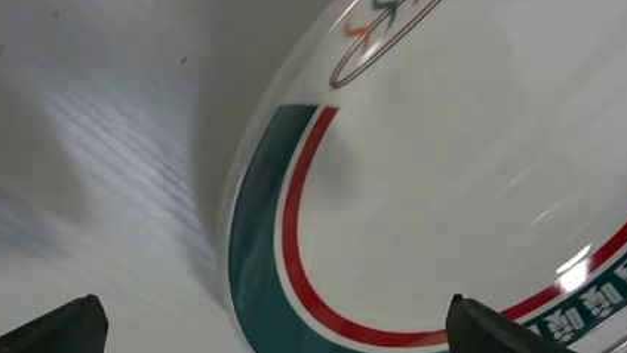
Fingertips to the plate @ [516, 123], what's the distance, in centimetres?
9.6 centimetres
